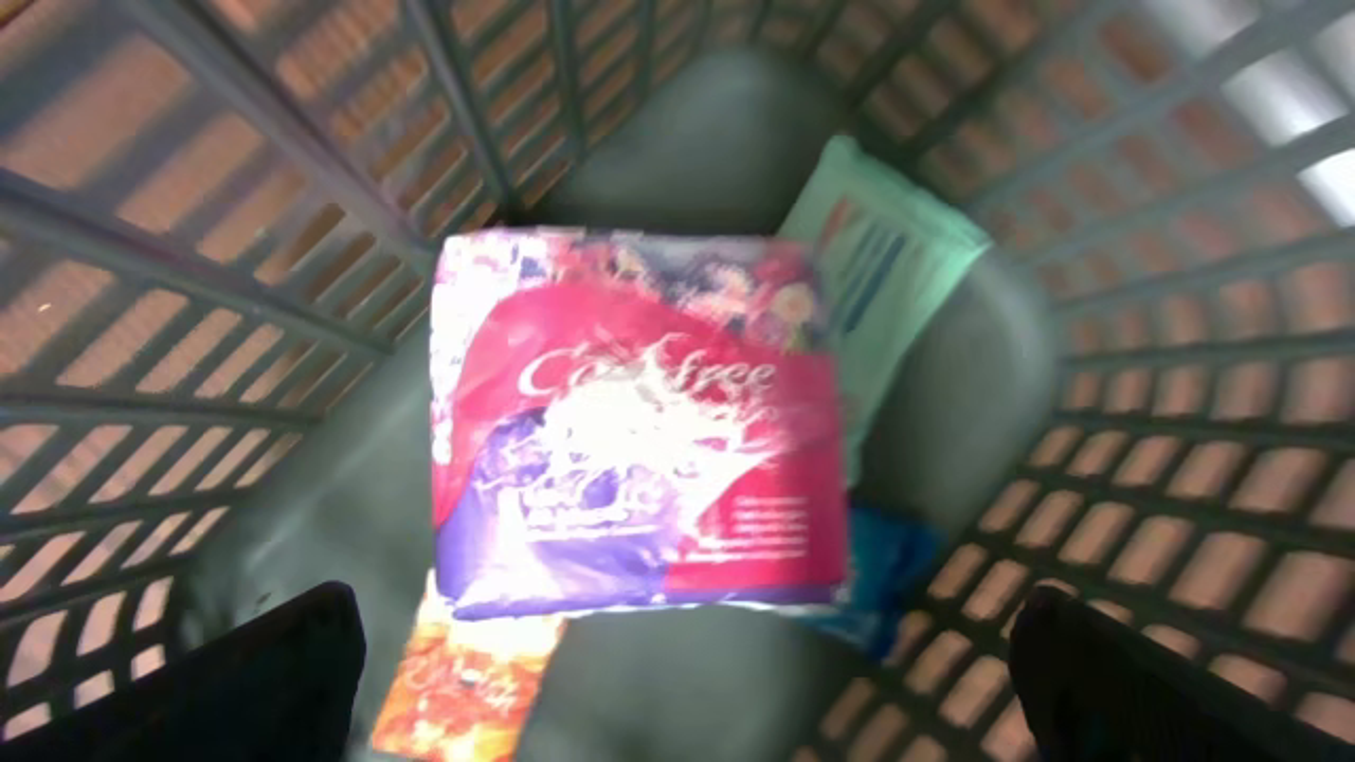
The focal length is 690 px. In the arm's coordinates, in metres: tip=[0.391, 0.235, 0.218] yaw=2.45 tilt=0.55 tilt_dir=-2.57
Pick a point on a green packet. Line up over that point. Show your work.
Green packet: at (896, 244)
Going straight down, the gripper lands at: (611, 518)
Error right in the picture ≈ 0.121 m
Error up in the picture ≈ 0.104 m
Picture right, in the arm's axes = (cos(yaw), sin(yaw)) = (cos(2.45), sin(2.45)) = (-0.770, 0.638)
Picture up, in the arm's axes = (-sin(yaw), cos(yaw)) = (-0.638, -0.770)
Move = error right × picture right + error up × picture up = 0.121 × (-0.770, 0.638) + 0.104 × (-0.638, -0.770) = (-0.160, -0.003) m
Target = tip + move = (0.391, 0.235) + (-0.160, -0.003) = (0.231, 0.232) m
Length of the move = √((-0.160)² + (-0.003)²) = 0.160 m
Lined up already (within 0.02 m)? 0.160 ≥ 0.02, so no
